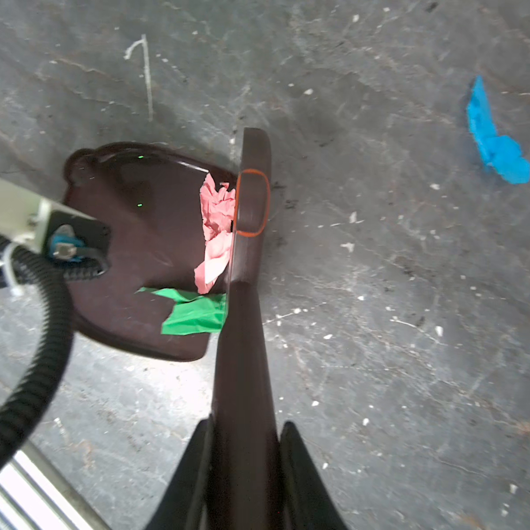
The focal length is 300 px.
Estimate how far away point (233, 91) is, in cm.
26.5
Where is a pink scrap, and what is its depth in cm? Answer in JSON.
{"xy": [216, 199], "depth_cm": 26.6}
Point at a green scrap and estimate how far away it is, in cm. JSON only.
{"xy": [198, 315], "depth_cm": 26.7}
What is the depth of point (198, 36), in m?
0.263
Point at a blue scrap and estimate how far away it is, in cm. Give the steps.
Position in the image: (501, 153)
Endpoints: (470, 99), (518, 183)
Size in pixels = √((518 - 470)² + (183 - 99)²) = 97 px
True size ≈ 8.0 cm
Distance from the camera = focal length × true size / size in pixels = 300 × 8.0 / 97 = 24.7 cm
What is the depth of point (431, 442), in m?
0.281
